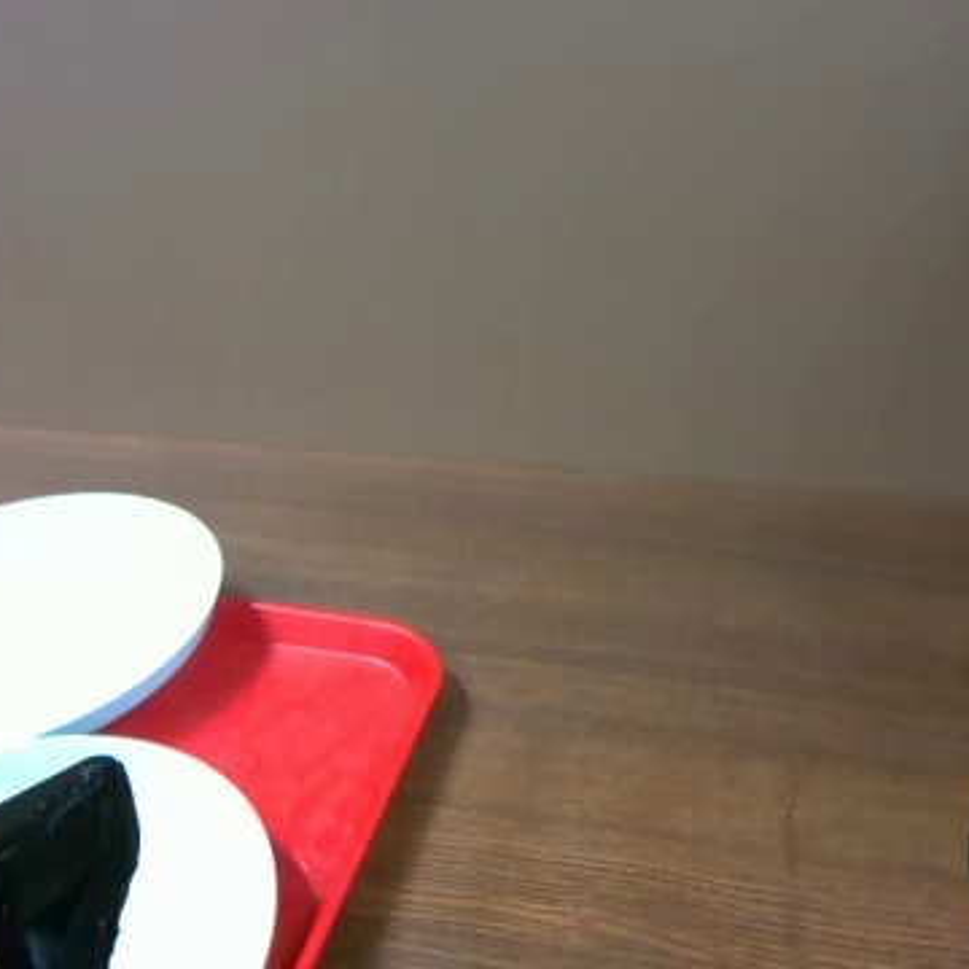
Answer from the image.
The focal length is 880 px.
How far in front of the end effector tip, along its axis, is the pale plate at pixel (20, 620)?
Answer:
Along the tool axis, the pale plate at pixel (20, 620) sits beyond the tool tip by 28.2 cm.
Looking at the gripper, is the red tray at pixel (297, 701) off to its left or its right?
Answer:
Measured against the claw, the red tray at pixel (297, 701) lies left.
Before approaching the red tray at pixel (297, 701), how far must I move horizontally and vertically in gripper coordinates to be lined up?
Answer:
To line the gripper up with the red tray at pixel (297, 701) in its own frame, it should move 11.6 cm to the left and 17.9 cm down.
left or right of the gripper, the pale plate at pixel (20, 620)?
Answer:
The pale plate at pixel (20, 620) is positioned to the gripper's left.
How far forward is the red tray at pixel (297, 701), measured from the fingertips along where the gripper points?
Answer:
Along the tool axis, the red tray at pixel (297, 701) sits beyond the tool tip by 23.9 cm.
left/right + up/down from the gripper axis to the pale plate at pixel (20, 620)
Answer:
To line the gripper up with the pale plate at pixel (20, 620) in its own frame, it should move 26.2 cm to the left and 16.6 cm down.
